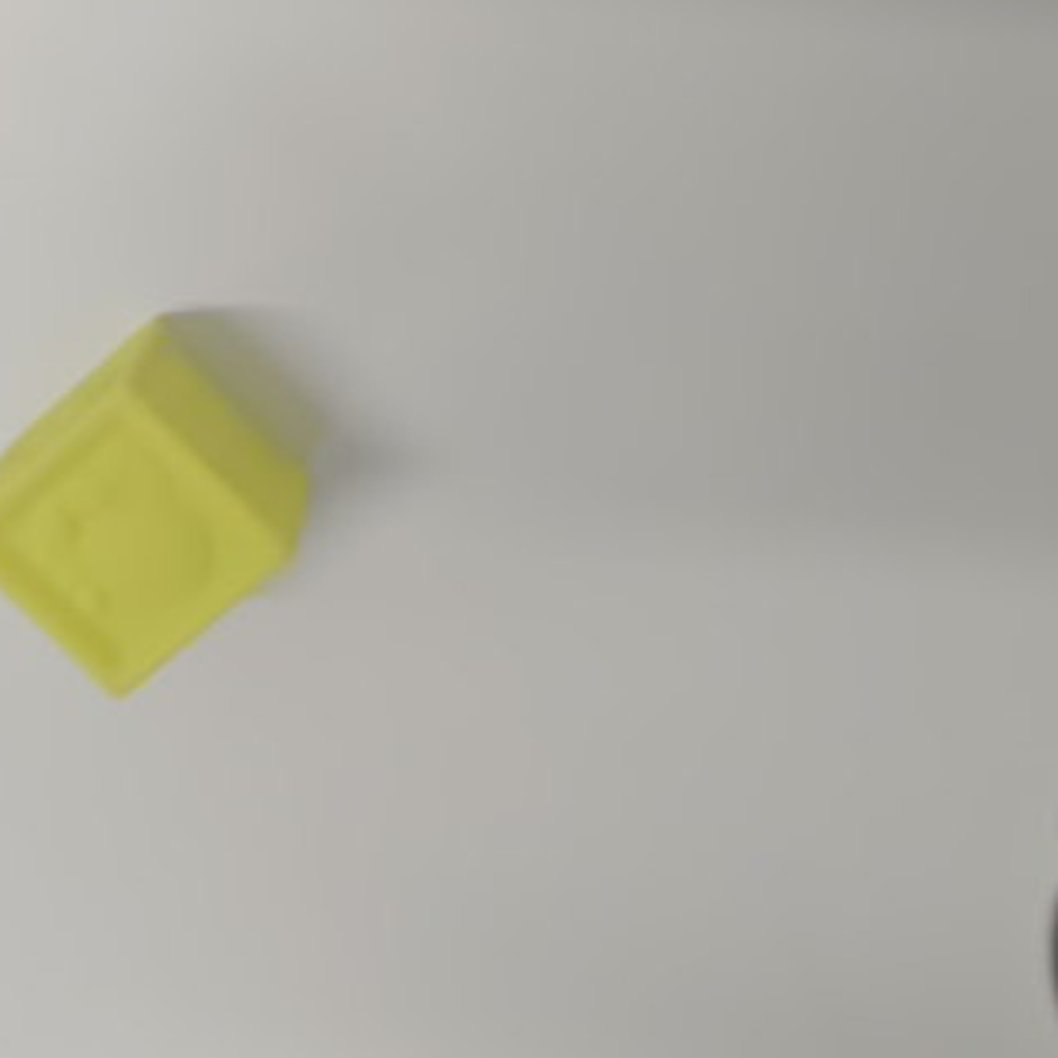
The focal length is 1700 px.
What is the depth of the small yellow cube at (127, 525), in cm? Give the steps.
Real size ≈ 6.6 cm
Endpoints: (32, 614), (246, 415)
Apparent size = √((246 - 32)² + (614 - 415)²) = 292 px
Distance from the camera = focal length · real size / apparent size = 1700 · 6.6 / 292 = 38.4 cm
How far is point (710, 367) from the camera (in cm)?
40.8
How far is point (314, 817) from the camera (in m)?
0.445
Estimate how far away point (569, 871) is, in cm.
45.0
